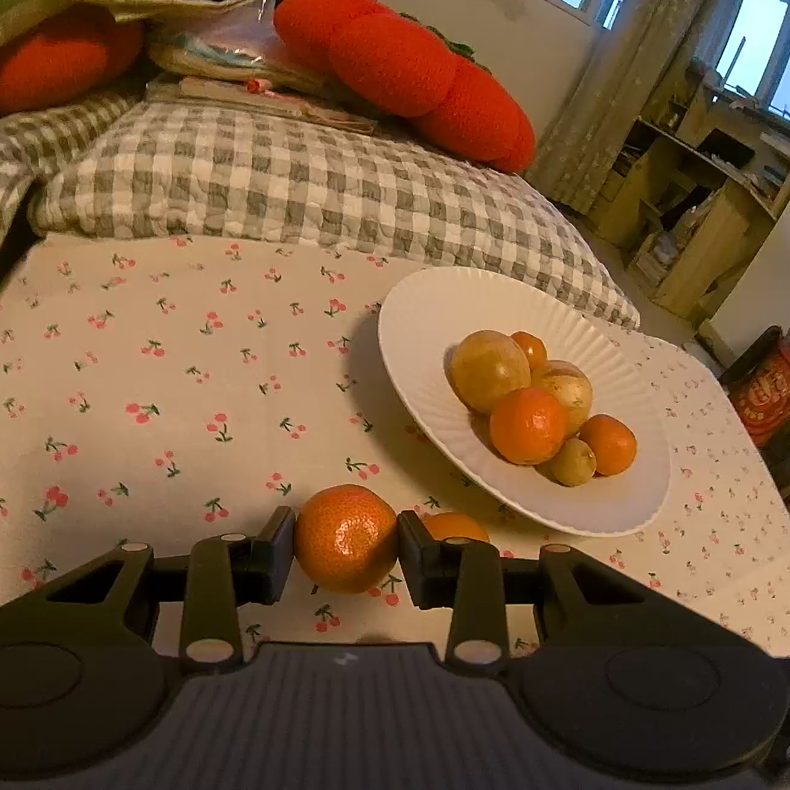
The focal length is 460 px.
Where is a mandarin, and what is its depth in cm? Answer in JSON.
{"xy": [345, 537], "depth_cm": 13.3}
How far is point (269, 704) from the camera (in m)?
0.049
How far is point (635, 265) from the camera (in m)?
1.660
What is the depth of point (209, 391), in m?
0.230
